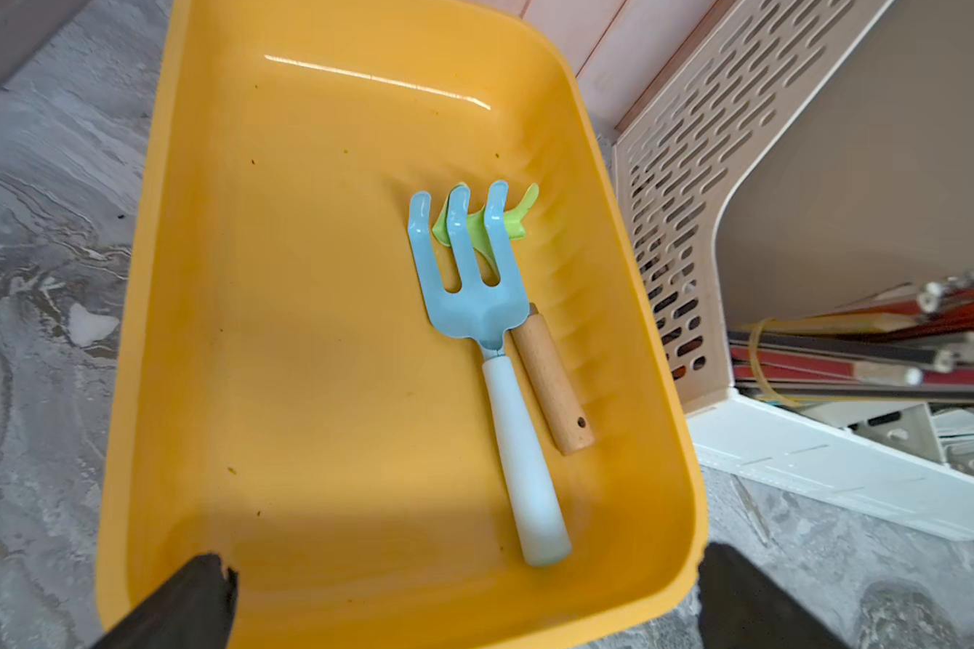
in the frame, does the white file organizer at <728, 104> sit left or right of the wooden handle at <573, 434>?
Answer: Right.
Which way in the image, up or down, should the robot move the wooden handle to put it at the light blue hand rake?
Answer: Up.
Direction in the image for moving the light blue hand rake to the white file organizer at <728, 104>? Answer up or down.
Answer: Up.
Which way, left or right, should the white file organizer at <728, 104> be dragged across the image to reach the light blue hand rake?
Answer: Left.
